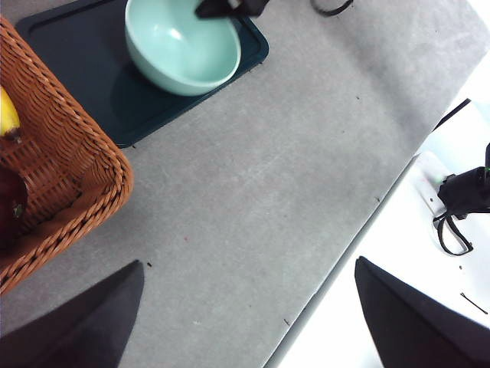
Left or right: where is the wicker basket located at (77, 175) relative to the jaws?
left
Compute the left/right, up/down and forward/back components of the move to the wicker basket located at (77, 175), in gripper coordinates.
In the gripper's own frame, the offset from the fingertips to the wicker basket located at (77, 175) is 16.0 centimeters to the left, 3.4 centimeters down and 19.8 centimeters forward.
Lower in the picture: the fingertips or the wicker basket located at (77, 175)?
In the picture, the fingertips appear lower than the wicker basket located at (77, 175).
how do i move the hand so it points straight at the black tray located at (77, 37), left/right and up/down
It needs 18.6 centimeters to the left and 8.7 centimeters up.
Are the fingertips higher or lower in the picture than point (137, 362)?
In the picture, the fingertips appear higher than point (137, 362).
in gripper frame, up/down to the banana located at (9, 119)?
Approximately 2.1 centimeters up.
